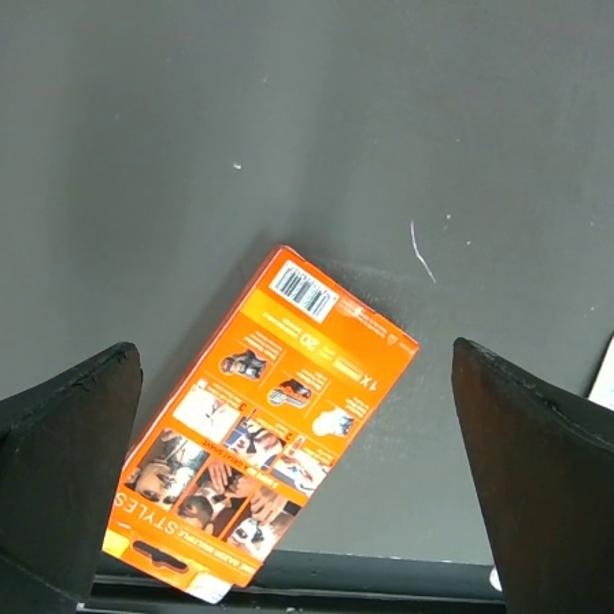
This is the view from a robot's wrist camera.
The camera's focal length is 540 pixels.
[request] In the real world, how wide is the orange pack?
Options: 0.16 m | 0.24 m | 0.10 m | 0.38 m
[reply] 0.10 m
[request] Along the viewing direction, how far away is the orange pack?
Options: 0.29 m | 0.18 m
[reply] 0.29 m
[request] Before I go further, how long is the orange pack?
Options: 0.12 m | 0.20 m
[reply] 0.20 m
